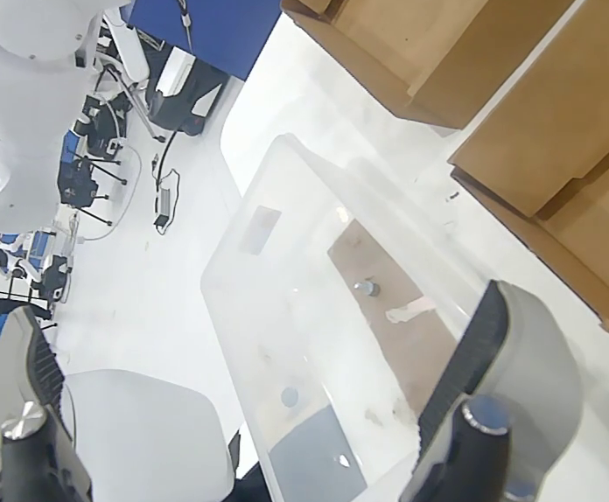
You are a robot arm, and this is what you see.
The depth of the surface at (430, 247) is 37 centimeters.
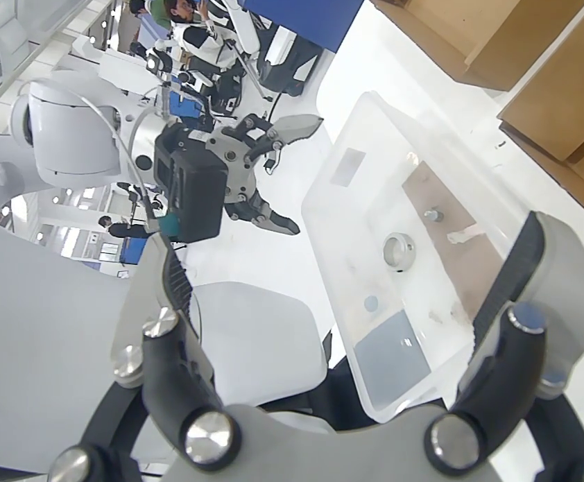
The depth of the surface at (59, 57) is 486 centimeters.
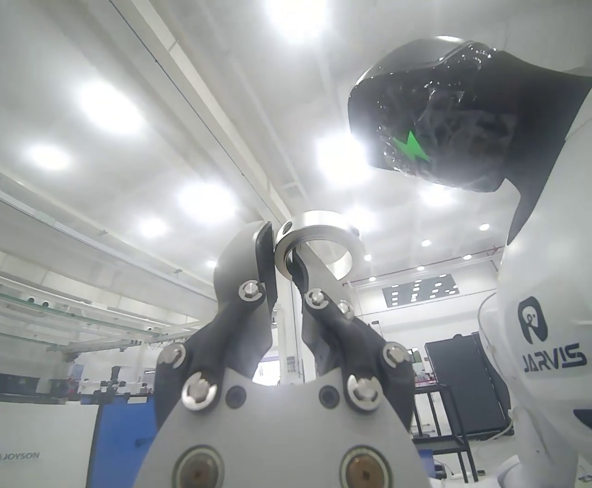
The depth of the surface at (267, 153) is 364 centimeters.
